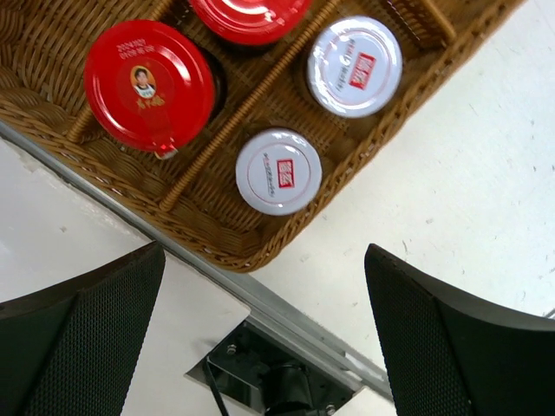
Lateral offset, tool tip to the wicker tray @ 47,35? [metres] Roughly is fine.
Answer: The side-to-side move that centers the gripper on the wicker tray @ 47,35 is 0.18 m to the left.
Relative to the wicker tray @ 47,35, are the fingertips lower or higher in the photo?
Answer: The fingertips are lower in the photo.
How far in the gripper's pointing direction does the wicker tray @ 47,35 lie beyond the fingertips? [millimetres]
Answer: Looking down the gripper's axis, the fingertips are behind the wicker tray @ 47,35 by 206 mm.
